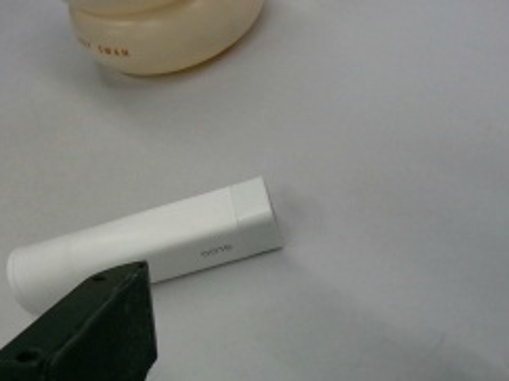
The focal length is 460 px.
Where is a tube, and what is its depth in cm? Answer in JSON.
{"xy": [147, 243], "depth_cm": 14.8}
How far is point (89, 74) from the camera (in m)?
0.243
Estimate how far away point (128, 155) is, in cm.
20.1
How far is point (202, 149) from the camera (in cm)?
19.5
